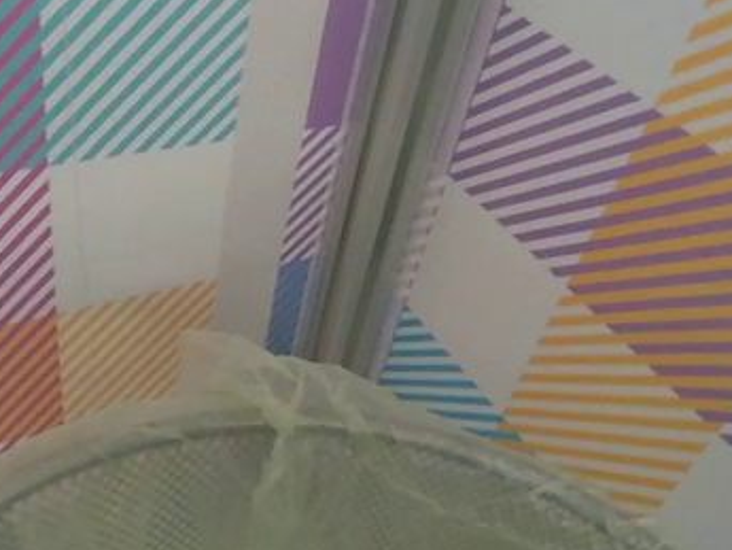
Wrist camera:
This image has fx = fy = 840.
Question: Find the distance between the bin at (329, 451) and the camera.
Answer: approximately 9.3 inches

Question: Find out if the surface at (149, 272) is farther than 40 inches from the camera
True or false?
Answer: false

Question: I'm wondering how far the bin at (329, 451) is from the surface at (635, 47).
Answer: approximately 7.6 inches

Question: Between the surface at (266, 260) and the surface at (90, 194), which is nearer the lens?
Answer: the surface at (90, 194)

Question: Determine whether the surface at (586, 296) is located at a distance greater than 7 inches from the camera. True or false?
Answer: true

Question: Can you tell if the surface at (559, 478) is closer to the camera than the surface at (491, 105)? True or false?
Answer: true

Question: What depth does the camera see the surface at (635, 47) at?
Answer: approximately 12.6 inches

